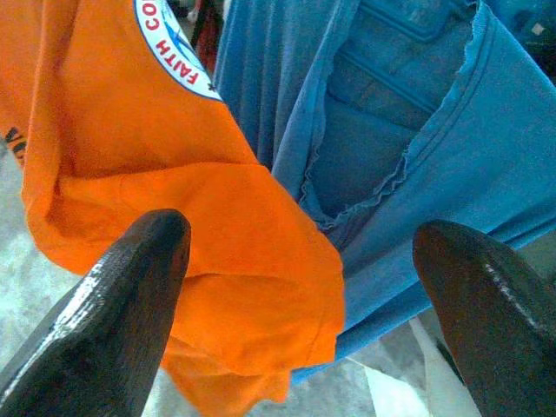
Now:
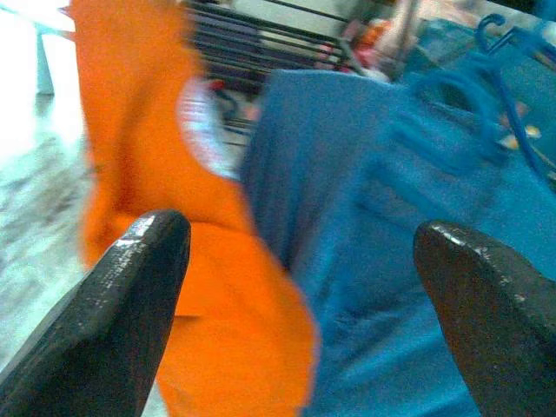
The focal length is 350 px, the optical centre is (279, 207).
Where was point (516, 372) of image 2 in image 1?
on the gripper
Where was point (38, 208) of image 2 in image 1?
out of view
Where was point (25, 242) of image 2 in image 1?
out of view
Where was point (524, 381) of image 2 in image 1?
on the gripper
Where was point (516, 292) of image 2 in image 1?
on the gripper
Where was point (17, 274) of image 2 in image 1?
out of view
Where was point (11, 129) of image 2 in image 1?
out of view
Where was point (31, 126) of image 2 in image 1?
out of view
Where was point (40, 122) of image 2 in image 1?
out of view
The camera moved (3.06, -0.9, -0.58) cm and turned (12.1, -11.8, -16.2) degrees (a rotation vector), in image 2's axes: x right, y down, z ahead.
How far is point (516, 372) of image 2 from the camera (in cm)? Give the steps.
Same point in image 1: it moves with the camera, so can't triangulate
Depth ≈ 6.2 cm
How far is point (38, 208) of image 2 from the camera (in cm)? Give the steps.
Same point in image 1: out of view, so can't triangulate
Depth ≈ 90.3 cm
